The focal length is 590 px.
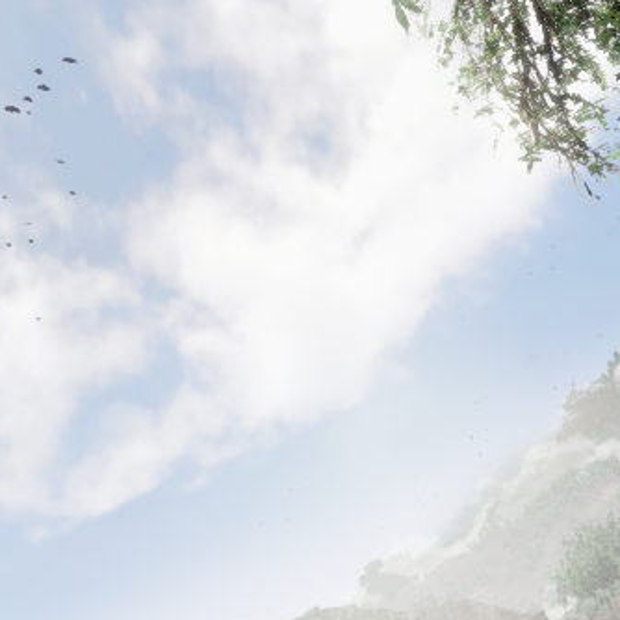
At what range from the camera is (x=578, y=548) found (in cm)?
4108

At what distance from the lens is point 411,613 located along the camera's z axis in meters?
30.5

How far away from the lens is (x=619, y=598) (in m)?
24.1

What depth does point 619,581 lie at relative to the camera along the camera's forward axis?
36.3 m

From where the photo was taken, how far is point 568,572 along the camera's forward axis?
130ft

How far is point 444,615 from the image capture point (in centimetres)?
4000

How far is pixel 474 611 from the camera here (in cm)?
3769
